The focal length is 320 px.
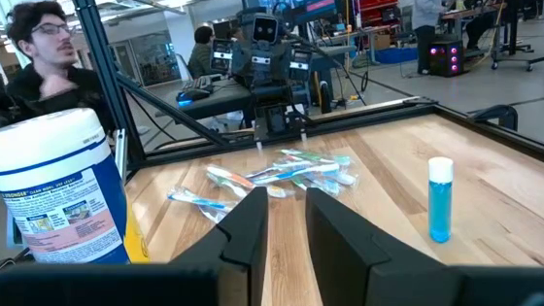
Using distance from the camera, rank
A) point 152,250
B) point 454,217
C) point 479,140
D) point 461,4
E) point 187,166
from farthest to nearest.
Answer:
point 461,4, point 187,166, point 479,140, point 152,250, point 454,217

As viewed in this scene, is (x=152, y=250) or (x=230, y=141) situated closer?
(x=152, y=250)

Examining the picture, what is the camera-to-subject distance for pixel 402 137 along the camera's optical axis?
25.78 inches

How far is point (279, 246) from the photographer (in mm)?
398

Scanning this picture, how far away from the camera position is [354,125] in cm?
76.0

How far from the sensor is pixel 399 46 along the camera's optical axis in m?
5.633

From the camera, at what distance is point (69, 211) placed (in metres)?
0.294

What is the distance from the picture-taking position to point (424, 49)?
4.632 meters

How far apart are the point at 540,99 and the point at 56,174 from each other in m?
3.854

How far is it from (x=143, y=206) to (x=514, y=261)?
0.531 metres

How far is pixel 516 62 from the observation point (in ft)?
14.544

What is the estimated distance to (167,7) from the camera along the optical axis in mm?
4532

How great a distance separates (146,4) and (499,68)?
197.50 inches

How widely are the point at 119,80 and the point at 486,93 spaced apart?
3.828m

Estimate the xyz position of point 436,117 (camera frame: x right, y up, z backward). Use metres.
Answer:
(0.370, 0.081, -0.726)

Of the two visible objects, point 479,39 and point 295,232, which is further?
point 479,39

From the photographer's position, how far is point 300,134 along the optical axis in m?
0.748

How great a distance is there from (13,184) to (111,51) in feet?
1.681

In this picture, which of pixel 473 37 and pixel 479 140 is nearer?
pixel 479 140

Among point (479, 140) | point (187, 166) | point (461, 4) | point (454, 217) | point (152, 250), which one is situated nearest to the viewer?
point (454, 217)

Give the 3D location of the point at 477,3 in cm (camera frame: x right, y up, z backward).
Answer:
(274.8, 200.6, -428.7)

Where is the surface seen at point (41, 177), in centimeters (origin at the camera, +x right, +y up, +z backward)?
(-21.0, -2.2, -27.6)

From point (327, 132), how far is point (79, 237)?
22.60 inches
